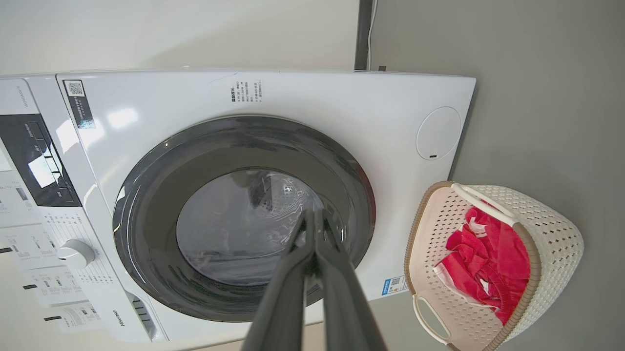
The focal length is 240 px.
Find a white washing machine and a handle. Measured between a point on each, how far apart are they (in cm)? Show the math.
White washing machine: at (174, 164), depth ≈ 35.8 cm
Handle: at (500, 212), depth ≈ 30.6 cm
Offset in the image plane ≈ 44.9 cm
Depth offset = 35.8 − 30.6 = 5.2 cm
Distance = √(offset in the image plane² + depth offset²) = √(44.9² + 5.2²) = 45.2 cm
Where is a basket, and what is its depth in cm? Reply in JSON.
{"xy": [550, 235], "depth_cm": 29.9}
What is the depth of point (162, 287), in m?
0.456
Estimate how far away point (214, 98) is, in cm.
36.5
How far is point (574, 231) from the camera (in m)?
0.318
